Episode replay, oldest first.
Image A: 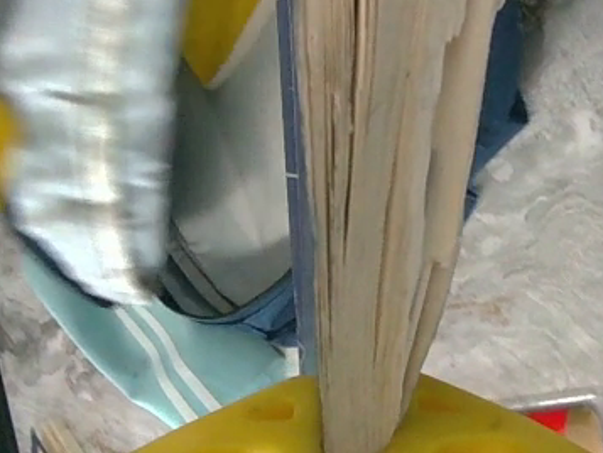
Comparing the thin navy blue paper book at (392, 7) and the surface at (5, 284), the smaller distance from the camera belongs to the thin navy blue paper book at (392, 7).
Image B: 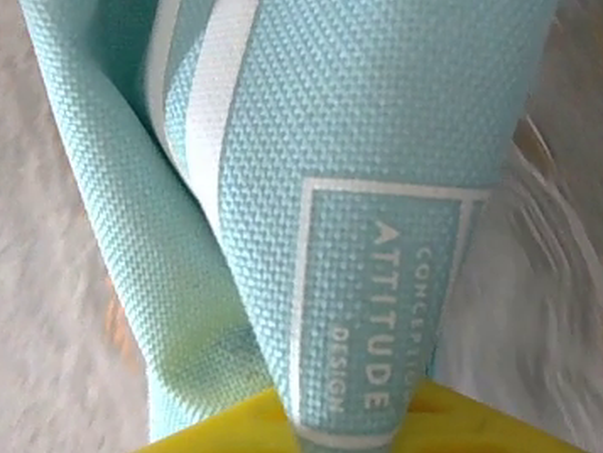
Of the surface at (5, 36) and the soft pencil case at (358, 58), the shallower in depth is the soft pencil case at (358, 58).
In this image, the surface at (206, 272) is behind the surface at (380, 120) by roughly 1.6 in.
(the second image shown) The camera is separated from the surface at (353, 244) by 2.4 in.
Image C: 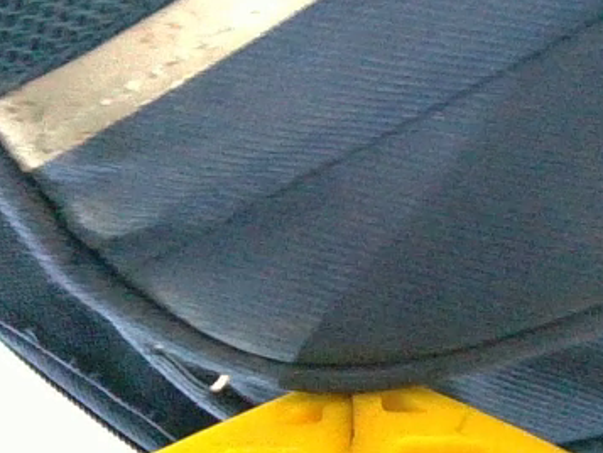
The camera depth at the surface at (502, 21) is 2.7 in.
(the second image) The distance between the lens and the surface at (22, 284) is 6.8 in.
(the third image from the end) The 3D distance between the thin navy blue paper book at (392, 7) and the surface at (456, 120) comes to 0.5 in.
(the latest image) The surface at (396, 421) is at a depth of 3.0 in.
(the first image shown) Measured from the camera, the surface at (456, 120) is 2.6 in away.
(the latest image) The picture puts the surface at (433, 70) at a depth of 2.8 in.
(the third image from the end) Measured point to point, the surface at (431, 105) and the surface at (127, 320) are 17.4 in apart.
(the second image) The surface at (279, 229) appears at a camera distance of 2.6 in.
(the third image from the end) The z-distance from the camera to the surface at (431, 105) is 2.5 in.
